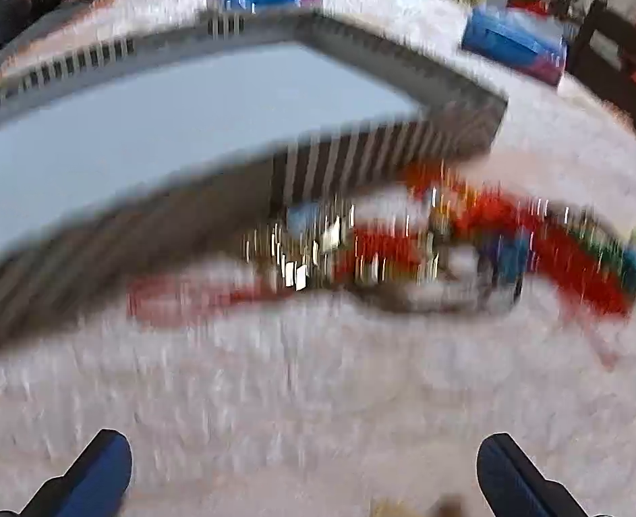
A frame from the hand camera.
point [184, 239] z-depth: 16.5 cm
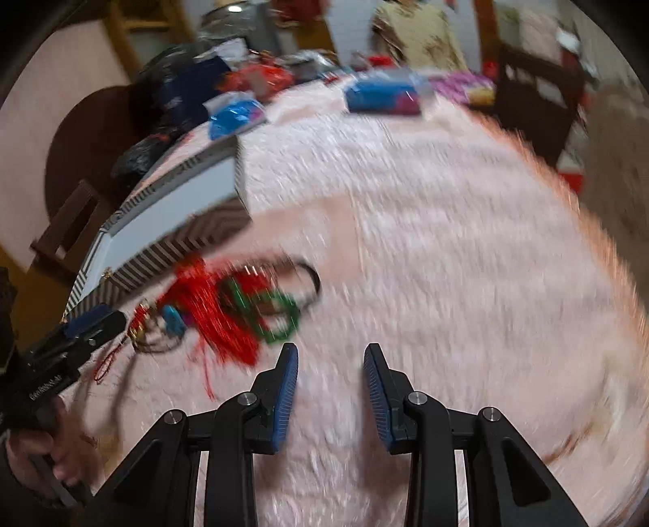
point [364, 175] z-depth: 22.4 cm
